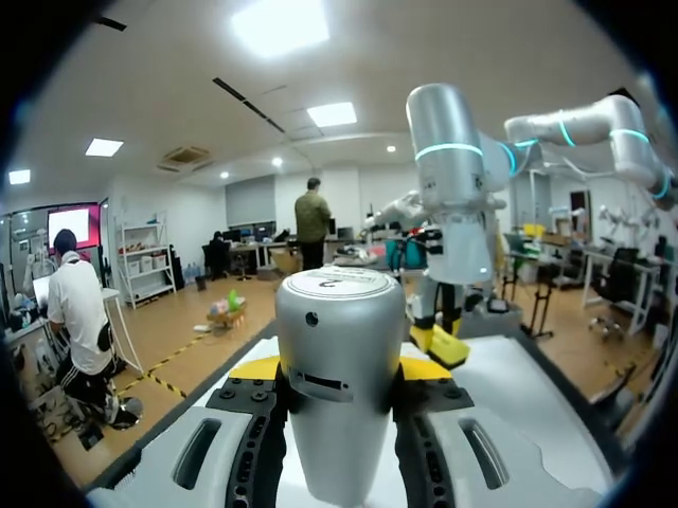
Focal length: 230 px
Relative to the camera, is pixel (231, 278) nearer than pixel (486, 382)? no
Pixel (455, 234) to pixel (231, 278), how far? about 526.4 centimetres
How far are pixel (195, 112) and pixel (382, 311) from each other? about 313.4 centimetres
Who's farther from the camera here, pixel (455, 234) or pixel (158, 277)? pixel (158, 277)
How far from pixel (158, 277) is pixel (486, 382)? about 524.6 centimetres
From where the camera sits, does pixel (484, 379) lie nearer than pixel (382, 311)? no
Range to pixel (195, 112)? about 182.4 centimetres
